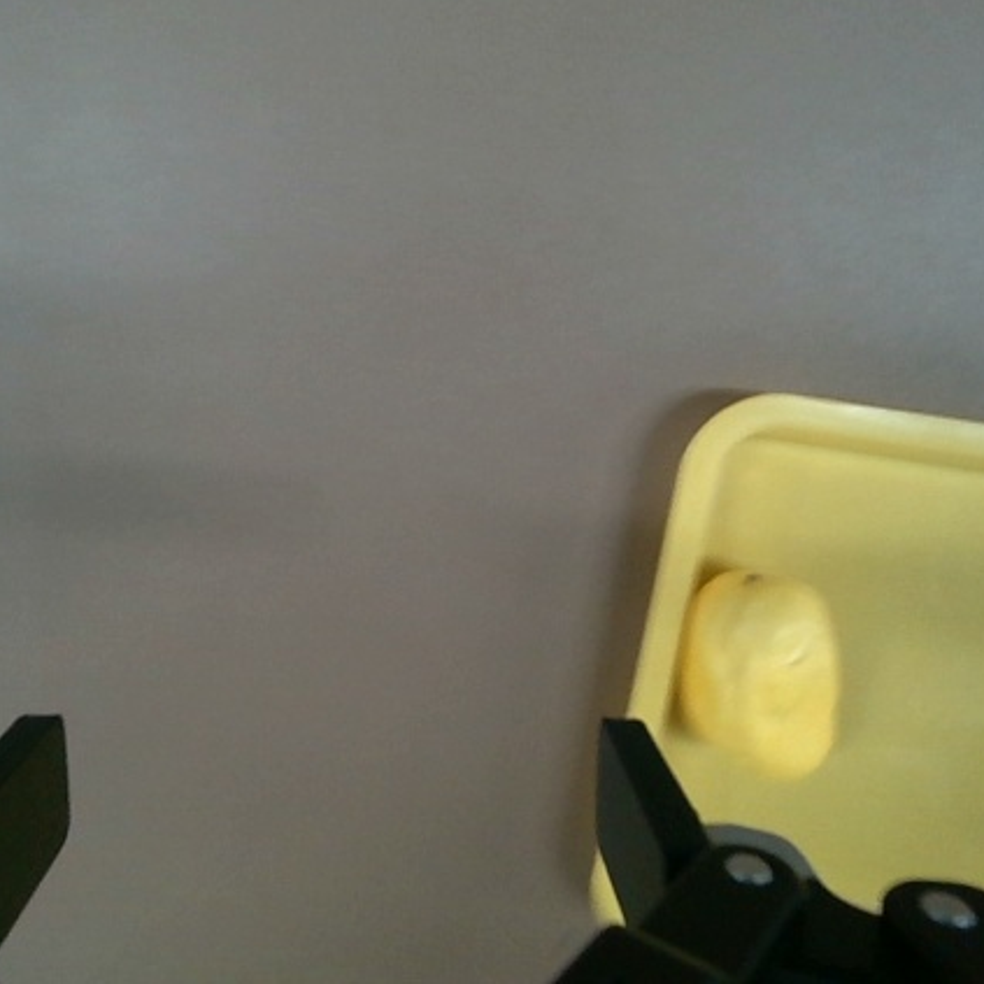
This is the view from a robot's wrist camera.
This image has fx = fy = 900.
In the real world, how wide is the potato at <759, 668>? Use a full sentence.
The potato at <759, 668> is roughly 6.3 cm across.
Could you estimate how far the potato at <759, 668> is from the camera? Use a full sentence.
From the lens, the potato at <759, 668> is about 37.2 cm away.
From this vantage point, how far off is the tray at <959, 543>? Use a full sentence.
The distance from the camera to the tray at <959, 543> is 38.6 cm.
